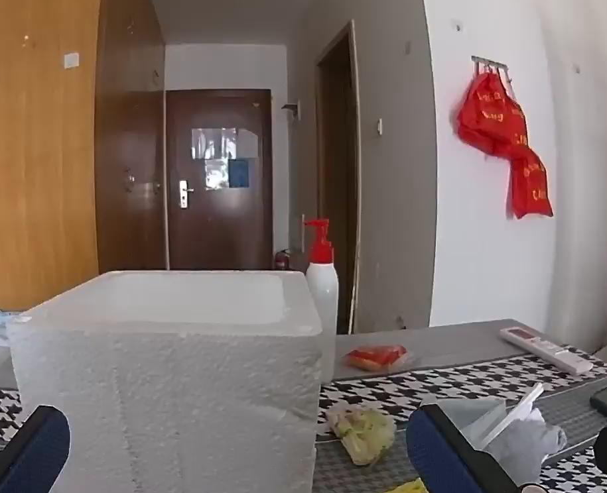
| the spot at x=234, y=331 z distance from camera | 19 cm. |
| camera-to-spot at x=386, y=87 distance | 186 cm. |
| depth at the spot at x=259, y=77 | 385 cm. |
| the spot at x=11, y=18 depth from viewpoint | 113 cm. |
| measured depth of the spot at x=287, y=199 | 404 cm. |
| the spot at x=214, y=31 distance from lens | 342 cm. |
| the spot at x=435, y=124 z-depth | 148 cm. |
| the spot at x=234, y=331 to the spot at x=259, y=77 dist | 407 cm. |
